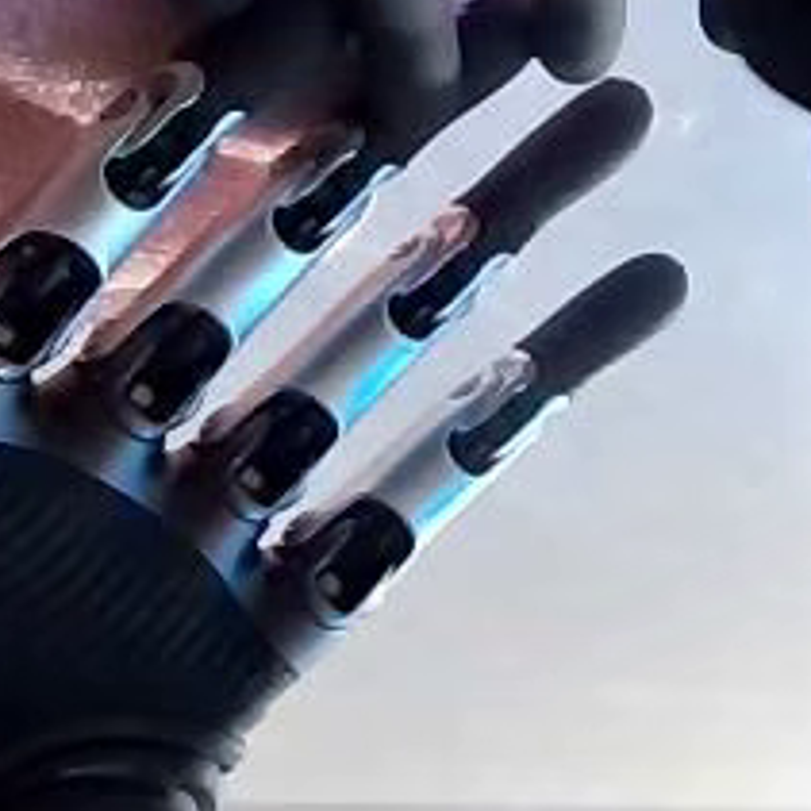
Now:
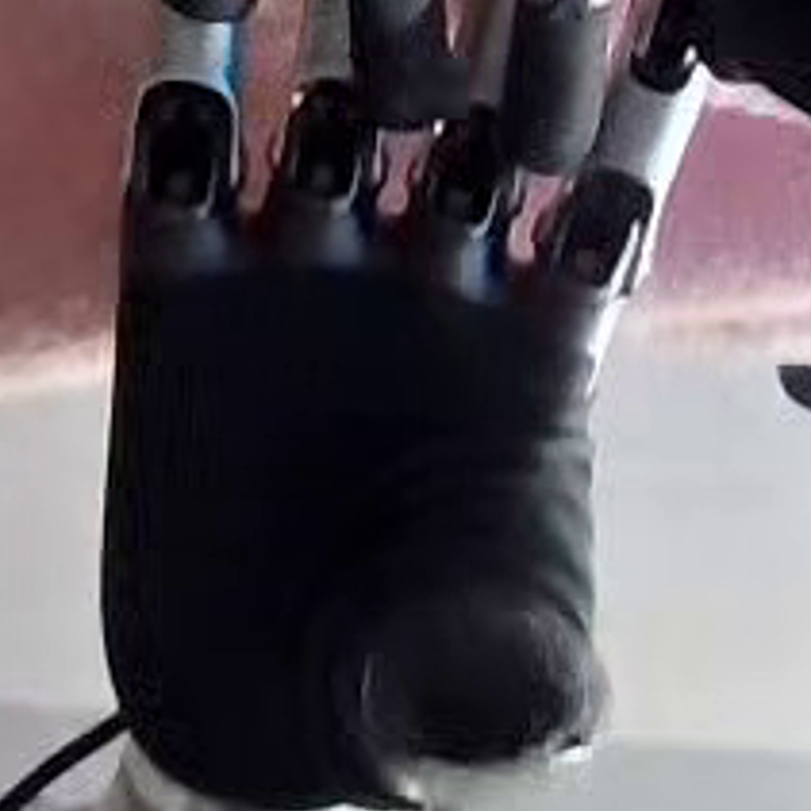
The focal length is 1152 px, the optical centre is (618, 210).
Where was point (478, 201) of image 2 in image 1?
moved
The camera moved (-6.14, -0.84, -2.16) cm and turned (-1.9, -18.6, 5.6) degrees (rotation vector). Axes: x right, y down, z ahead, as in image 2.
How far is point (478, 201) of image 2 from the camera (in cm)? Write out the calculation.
Same point in image 1: it moved, so can't triangulate
Depth by eye ≈ 17.0 cm
